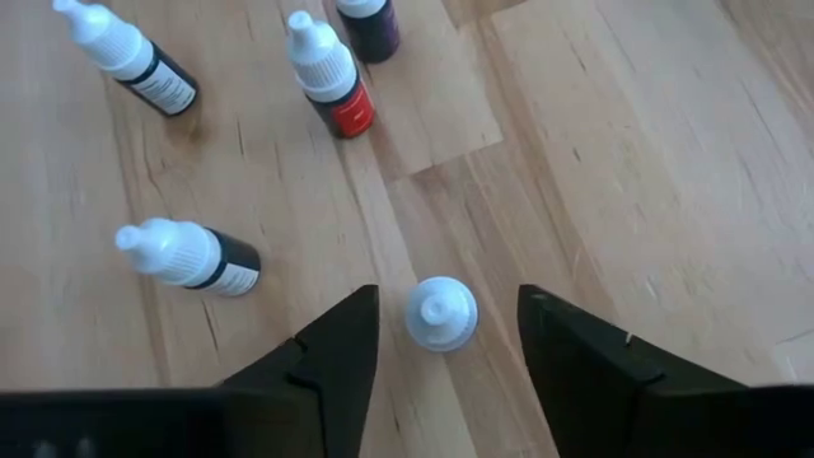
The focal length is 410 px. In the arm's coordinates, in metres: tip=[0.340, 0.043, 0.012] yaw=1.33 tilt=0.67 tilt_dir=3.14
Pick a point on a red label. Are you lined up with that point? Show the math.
Red label: at (352, 113)
Going straight down, the gripper lands at: (456, 308)
Error right in the picture ≈ -0.031 m
Error up in the picture ≈ 0.061 m
Picture right, in the arm's axes = (cos(yaw), sin(yaw)) = (cos(1.33), sin(1.33)) = (0.238, 0.971)
Picture up, in the arm's axes = (-sin(yaw), cos(yaw)) = (-0.971, 0.238)
Move = error right × picture right + error up × picture up = -0.031 × (0.238, 0.971) + 0.061 × (-0.971, 0.238) = (-0.067, -0.016) m
Target = tip + move = (0.340, 0.043) + (-0.067, -0.016) = (0.273, 0.027) m
Length of the move = √((-0.067)² + (-0.016)²) = 0.069 m
Lined up (within 0.02 m)? 0.069 ≥ 0.02, so no
